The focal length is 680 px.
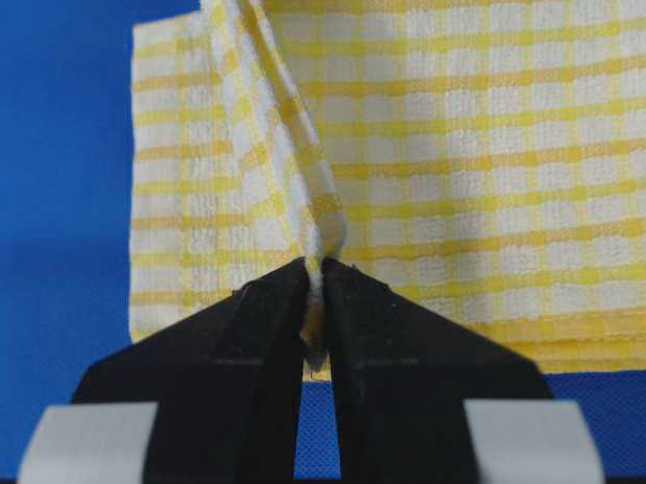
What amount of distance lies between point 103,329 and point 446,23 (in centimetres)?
15.2

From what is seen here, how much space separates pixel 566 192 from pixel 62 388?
172mm

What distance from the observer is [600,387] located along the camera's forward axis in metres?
0.20

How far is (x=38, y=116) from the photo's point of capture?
25.2cm

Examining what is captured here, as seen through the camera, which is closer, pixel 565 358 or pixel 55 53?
pixel 565 358

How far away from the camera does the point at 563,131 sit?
0.21m

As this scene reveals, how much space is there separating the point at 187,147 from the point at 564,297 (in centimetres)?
12.7

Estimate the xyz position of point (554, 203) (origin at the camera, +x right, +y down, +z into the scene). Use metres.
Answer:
(0.070, -0.012, 0.206)

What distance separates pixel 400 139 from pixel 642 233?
3.04 inches

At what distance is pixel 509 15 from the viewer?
0.22 metres

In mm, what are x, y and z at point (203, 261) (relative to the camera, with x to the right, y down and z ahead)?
(-37, 6, 214)

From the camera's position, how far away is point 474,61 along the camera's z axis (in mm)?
222

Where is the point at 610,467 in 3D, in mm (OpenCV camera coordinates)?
(81, 64, 192)

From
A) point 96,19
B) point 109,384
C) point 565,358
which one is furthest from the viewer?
point 96,19

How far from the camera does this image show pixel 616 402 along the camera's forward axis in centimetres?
19.6

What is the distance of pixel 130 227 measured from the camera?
0.729 ft

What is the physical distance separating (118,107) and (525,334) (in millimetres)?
160

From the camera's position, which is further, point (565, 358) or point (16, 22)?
point (16, 22)

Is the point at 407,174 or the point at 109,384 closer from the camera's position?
the point at 109,384

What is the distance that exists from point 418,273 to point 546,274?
3.7cm

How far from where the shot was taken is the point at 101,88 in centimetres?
25.0

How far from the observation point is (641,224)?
0.20 meters

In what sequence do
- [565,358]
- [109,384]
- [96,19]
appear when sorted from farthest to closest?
[96,19]
[565,358]
[109,384]
